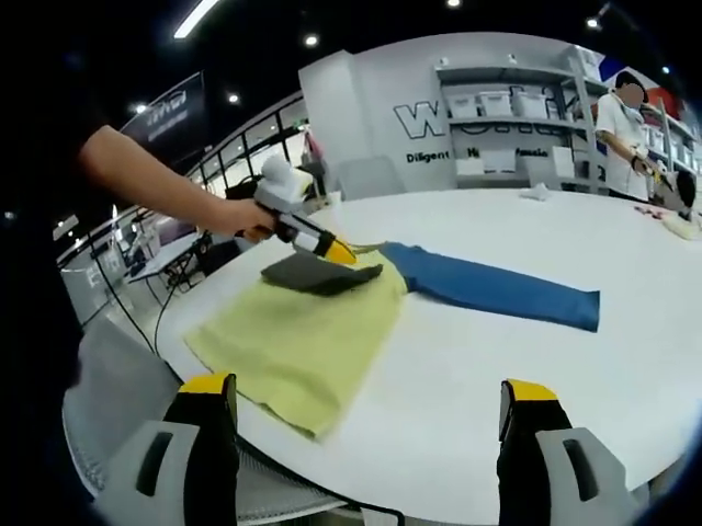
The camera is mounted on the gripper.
What distance separates the surface at (357, 389) from the camera? Approximately 21 cm
Determine whether the surface at (340, 111) is located at a distance greater than 140 cm from the camera. Yes
Compute the depth of the surface at (321, 455) in camera coordinates. Approximately 15 cm
How much distance lies between the surface at (370, 186) and the round white table at (527, 373), point to point? Approximately 141 cm
How far is the surface at (470, 242) from me, looking through this camera? Approximately 46 cm
How much distance lies between the surface at (368, 435) and the surface at (470, 242), point to point? Approximately 42 cm
